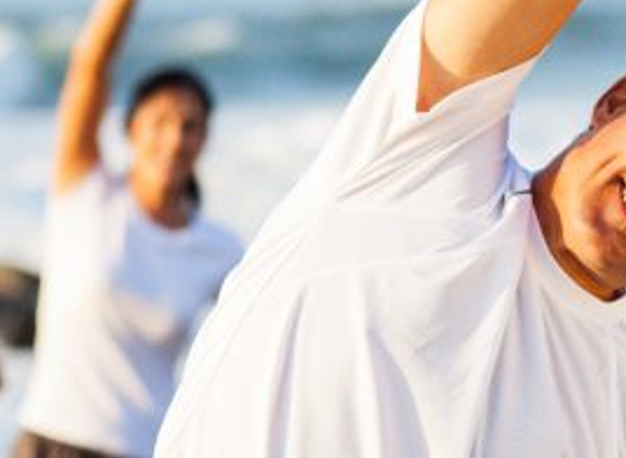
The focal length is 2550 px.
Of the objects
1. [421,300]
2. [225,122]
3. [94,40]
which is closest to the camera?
[421,300]

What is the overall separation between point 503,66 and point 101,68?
3384mm

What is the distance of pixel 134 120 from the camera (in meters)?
6.13

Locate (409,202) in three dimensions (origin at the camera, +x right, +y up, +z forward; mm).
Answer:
(104, 29, 2743)

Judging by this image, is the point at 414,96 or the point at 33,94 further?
the point at 33,94

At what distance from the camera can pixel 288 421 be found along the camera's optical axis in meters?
2.67

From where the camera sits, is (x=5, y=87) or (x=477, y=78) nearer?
(x=477, y=78)

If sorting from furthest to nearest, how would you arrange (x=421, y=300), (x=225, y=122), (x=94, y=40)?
(x=225, y=122) > (x=94, y=40) > (x=421, y=300)

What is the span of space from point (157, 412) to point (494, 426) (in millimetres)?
3229

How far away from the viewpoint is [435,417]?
2.68 meters

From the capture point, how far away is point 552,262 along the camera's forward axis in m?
2.77

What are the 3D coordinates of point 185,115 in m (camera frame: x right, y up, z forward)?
(-0.30, 0.27, 6.02)

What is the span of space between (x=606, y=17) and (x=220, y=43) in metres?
7.18

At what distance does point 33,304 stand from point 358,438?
1470cm

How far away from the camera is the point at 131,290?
5.88 meters

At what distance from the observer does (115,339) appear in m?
5.85

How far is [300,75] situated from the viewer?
3607 cm

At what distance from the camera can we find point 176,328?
5921 mm

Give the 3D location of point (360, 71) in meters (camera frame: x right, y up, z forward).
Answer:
(0.70, 2.29, 37.15)

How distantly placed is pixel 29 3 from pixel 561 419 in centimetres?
3757

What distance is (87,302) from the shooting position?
5872 mm

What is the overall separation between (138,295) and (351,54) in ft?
104

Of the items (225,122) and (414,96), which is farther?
(225,122)
